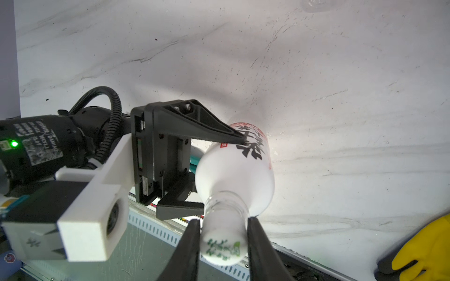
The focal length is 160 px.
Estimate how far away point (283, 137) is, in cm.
30.3
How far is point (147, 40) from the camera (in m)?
0.327
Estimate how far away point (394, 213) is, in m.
0.286
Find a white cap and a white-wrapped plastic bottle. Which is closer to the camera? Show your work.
White cap: at (224, 243), depth: about 8.4 cm
White-wrapped plastic bottle: at (235, 179), depth: about 12.6 cm
Comparison: 8.4 < 12.6
Closer: white cap
